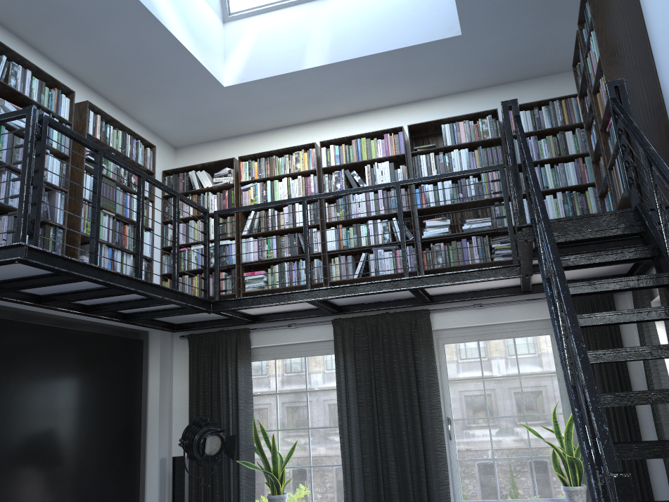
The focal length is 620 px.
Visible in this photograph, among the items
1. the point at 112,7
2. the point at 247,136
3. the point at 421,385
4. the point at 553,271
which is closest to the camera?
the point at 553,271

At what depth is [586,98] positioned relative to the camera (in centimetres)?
499

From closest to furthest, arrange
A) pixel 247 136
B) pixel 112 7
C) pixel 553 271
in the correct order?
pixel 553 271, pixel 112 7, pixel 247 136

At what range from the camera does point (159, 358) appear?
20.6 ft

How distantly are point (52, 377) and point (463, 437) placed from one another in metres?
3.52

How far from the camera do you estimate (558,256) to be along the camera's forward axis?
2452 mm

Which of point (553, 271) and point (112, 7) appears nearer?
point (553, 271)

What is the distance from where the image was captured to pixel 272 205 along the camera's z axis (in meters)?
5.51

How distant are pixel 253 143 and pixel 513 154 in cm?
363

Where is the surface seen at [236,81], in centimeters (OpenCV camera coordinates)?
(-92, -160, 579)

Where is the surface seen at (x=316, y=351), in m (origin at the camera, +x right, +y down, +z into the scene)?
(-0.18, 0.99, 6.20)

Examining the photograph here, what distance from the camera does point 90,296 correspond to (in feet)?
14.9

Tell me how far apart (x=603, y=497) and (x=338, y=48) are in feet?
14.9

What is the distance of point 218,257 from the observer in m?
5.56

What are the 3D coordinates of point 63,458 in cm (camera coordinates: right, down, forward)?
(-214, 164, 500)

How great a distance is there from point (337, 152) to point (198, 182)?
1.55 meters

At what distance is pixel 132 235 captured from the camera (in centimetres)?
562

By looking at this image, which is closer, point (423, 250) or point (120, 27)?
point (120, 27)

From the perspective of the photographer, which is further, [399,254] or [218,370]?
[218,370]

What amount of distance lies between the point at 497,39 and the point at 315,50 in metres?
1.61

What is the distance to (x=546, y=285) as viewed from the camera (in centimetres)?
335

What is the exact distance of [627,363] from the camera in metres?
5.27

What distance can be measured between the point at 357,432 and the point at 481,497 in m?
1.19
